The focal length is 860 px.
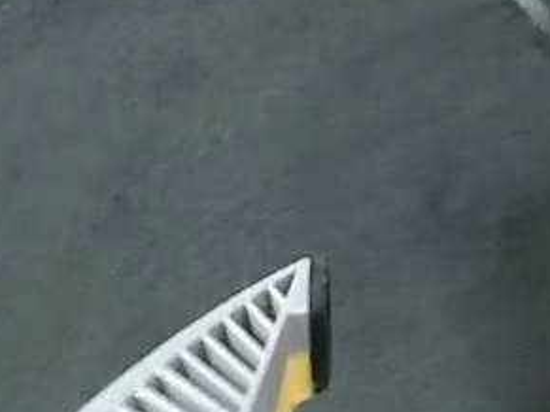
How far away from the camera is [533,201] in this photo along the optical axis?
0.15m

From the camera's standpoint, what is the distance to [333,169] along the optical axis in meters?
0.17

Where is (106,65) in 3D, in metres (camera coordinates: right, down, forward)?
(-0.038, -0.032, 0.197)

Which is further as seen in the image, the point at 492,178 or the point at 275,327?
the point at 492,178

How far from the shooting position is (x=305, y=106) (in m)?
0.18

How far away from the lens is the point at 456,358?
0.16m

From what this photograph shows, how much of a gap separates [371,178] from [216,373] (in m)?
0.07

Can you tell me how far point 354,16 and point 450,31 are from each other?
21mm

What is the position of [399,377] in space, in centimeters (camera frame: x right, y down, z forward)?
(2.4, 3.2, 16.4)

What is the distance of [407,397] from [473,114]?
5.5 cm

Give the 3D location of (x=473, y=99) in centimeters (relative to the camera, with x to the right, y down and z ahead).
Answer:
(3.8, -2.0, 16.0)

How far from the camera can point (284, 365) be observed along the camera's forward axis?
114 millimetres

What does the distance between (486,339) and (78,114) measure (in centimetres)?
10.4

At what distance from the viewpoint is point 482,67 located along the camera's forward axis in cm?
16.0

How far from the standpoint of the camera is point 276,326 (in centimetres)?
11.6

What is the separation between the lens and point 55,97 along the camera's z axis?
0.666ft

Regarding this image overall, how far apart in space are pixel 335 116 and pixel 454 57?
0.03 meters

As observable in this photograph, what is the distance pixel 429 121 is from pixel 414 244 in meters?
0.02

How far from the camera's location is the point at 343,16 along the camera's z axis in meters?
0.17
